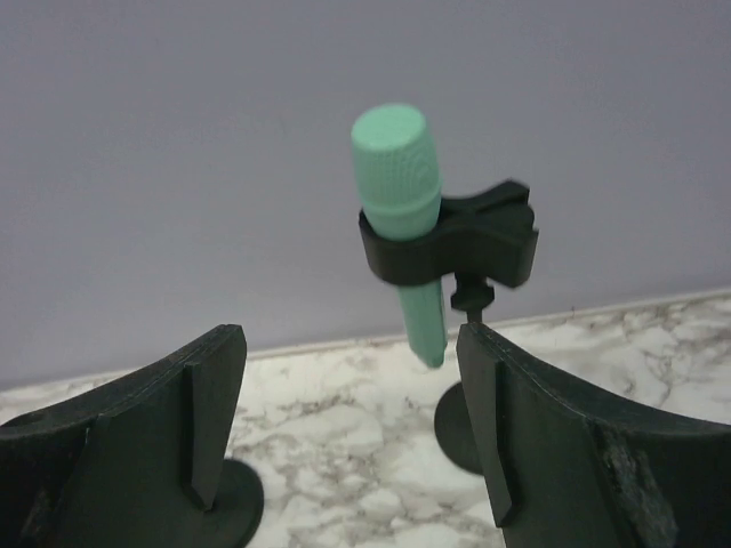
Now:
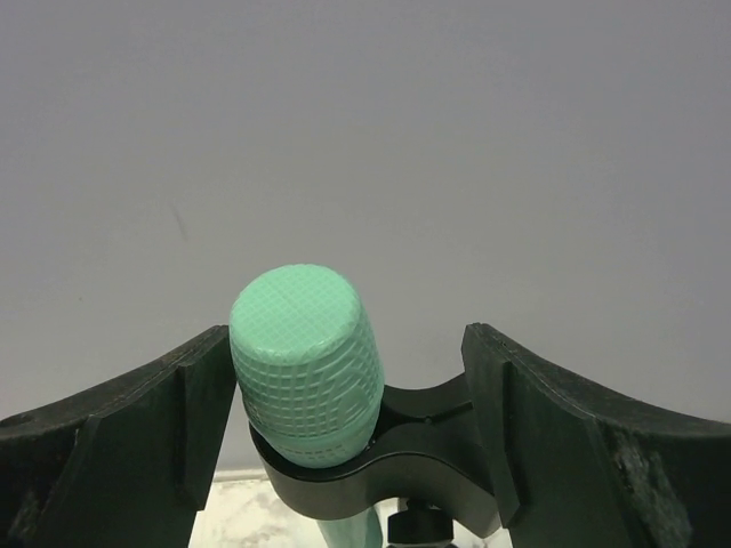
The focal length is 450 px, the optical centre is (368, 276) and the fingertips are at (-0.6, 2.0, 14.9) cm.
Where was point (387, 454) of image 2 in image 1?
[447, 232]
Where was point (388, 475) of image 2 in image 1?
[448, 250]
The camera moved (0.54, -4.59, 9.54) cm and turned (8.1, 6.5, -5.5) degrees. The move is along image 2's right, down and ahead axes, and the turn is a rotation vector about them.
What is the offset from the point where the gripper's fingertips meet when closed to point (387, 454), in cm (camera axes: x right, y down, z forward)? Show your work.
In image 1: (447, 232)
Lens distortion: small
Without the rotation = (447, 232) rotated by (-8.1, -6.5, 5.5) degrees = (396, 301)
Disparity in y = 301 - 454 = -153 px
Pixels from centre = 301 - 276 = 25 px
Depth = (focal length * move down - pixels from centre * move ahead) / disparity = (450 * (-4.59) - 25 * 9.54) / (-153) = (-2065.5 - 238.5) / (-153) = -2304 / (-153) = 15.1 cm
Right of the camera = (x - centre x) * depth / focal length = (387 - 368) * 15.1 / 450 = 0.6 cm
Down from the camera = (y - centre y) * depth / focal length = (454 - 276) * 15.1 / 450 = 6.0 cm
Offset = (right, down, depth) - fingertips = (0.6, 6.0, 15.1) - (-0.6, 2.0, 14.9) = (1.2, 4.0, 0.2) cm
Is that point where the fingertips would close? no
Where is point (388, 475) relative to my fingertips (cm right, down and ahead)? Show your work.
In image 1: (448, 250)
Lens distortion: small
Without the rotation = (448, 250) rotated by (-8.1, -6.5, 5.5) degrees = (395, 319)
Disparity in y = 319 - 475 = -156 px
Pixels from centre = 319 - 276 = 43 px
Depth = (focal length * move down - pixels from centre * move ahead) / disparity = (450 * (-4.59) - 43 * 9.54) / (-156) = (-2065.5 - 410.22) / (-156) = -2475.72 / (-156) = 15.9 cm
Right of the camera = (x - centre x) * depth / focal length = (388 - 368) * 15.9 / 450 = 0.7 cm
Down from the camera = (y - centre y) * depth / focal length = (475 - 276) * 15.9 / 450 = 7.0 cm
Offset = (right, down, depth) - fingertips = (0.7, 7.0, 15.9) - (-0.6, 2.0, 14.9) = (1.3, 5.0, 1.0) cm
Is that point where the fingertips would close? no
